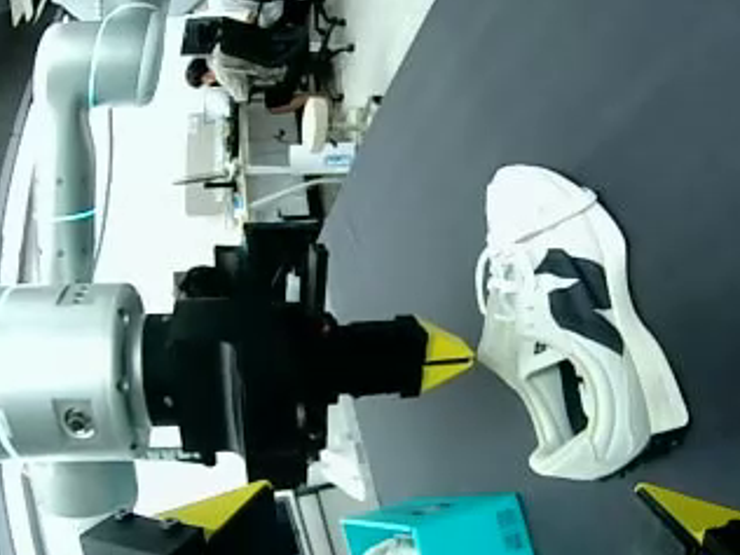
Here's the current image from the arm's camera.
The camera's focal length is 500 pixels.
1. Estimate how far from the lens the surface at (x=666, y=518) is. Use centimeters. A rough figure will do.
around 7cm
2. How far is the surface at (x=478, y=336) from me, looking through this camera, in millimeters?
around 591mm
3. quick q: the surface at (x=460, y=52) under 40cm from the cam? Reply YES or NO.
NO
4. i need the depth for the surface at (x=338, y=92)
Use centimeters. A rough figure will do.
around 367cm
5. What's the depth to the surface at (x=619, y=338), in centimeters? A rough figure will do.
around 33cm
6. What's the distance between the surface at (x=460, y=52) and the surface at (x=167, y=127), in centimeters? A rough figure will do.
around 386cm
